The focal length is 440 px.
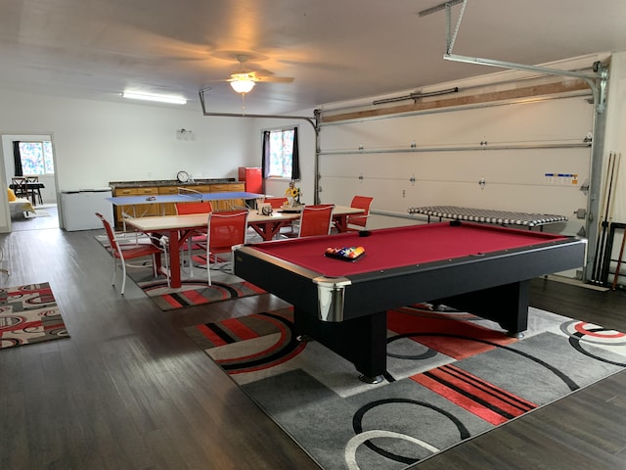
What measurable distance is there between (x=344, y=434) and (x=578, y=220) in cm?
427

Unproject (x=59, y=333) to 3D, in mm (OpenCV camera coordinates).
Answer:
(-2121, 822, 3668)

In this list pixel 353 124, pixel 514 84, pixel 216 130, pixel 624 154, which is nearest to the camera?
pixel 624 154

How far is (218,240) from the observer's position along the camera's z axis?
488 centimetres

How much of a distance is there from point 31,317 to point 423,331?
3531 mm

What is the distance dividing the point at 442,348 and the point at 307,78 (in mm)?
4402

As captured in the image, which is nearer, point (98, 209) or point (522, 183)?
point (522, 183)

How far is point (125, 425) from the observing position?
2.39m

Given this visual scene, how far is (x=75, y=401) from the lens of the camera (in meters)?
2.63

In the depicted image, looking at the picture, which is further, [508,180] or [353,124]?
[353,124]

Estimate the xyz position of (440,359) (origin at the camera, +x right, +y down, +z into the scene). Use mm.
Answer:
(921, 900, 3166)

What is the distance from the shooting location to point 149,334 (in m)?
3.66

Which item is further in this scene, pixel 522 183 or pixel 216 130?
pixel 216 130

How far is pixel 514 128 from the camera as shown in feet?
18.7

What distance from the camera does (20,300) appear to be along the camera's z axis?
14.9 feet

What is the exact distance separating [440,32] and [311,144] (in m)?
5.97

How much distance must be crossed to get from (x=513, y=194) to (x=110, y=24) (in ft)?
16.4

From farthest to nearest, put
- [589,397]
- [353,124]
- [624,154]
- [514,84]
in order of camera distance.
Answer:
[353,124] → [514,84] → [624,154] → [589,397]

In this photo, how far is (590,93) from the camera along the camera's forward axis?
491 centimetres

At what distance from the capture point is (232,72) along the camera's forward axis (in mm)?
5551

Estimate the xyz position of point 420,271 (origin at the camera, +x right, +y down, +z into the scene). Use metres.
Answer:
(0.63, 0.22, 2.59)

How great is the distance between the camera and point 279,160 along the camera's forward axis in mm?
11250

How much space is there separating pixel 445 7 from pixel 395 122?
14.0 feet
